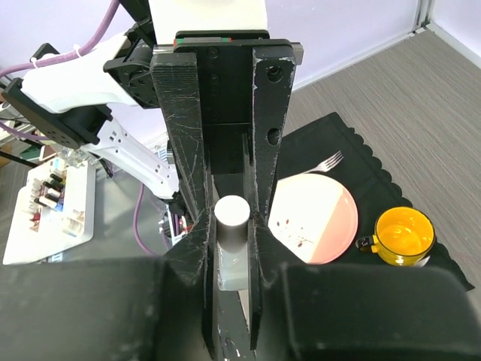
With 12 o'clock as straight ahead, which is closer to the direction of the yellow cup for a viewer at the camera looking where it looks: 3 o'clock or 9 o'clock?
3 o'clock
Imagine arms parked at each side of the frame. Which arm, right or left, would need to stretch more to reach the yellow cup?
Left
